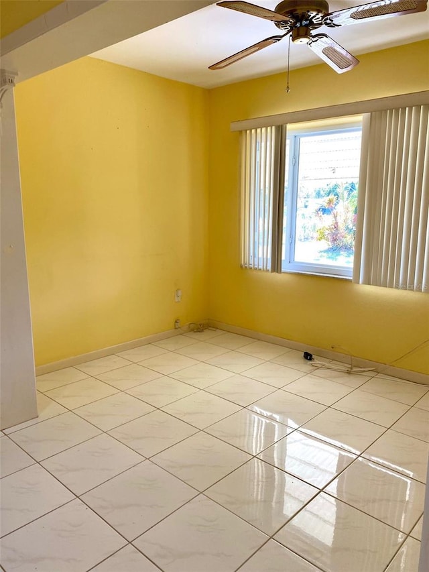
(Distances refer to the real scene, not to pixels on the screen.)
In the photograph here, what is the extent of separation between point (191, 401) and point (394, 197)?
2.14 m

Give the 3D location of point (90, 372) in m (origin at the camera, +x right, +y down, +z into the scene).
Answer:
(-1.02, 0.71, 3.42)

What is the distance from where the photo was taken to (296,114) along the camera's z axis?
11.7ft

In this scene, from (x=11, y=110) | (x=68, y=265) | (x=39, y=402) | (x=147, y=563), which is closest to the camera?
(x=147, y=563)

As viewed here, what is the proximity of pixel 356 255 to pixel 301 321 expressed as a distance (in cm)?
87

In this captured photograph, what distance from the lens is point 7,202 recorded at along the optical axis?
2.38m

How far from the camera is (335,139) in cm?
365

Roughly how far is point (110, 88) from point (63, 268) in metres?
1.57

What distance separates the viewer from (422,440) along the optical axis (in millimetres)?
2457

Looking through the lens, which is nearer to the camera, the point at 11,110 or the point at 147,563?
the point at 147,563

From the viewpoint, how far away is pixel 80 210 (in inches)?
135

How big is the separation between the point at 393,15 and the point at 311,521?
7.70 feet

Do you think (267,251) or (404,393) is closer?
(404,393)

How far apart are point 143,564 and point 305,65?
3.66 metres

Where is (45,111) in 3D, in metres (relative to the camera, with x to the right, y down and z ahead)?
(-1.27, -1.31, 3.13)

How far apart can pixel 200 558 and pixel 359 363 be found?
7.80 feet

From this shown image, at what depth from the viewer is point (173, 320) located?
4.41m

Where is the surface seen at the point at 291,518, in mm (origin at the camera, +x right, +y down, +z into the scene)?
(341, 1030, 1852)

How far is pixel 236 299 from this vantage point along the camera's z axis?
14.7 ft

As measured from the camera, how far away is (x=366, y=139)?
3.25 m

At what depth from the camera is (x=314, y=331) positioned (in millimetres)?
3857

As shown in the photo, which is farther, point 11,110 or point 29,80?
point 29,80

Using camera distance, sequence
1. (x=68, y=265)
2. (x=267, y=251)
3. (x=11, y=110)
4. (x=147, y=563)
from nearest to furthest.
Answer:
1. (x=147, y=563)
2. (x=11, y=110)
3. (x=68, y=265)
4. (x=267, y=251)
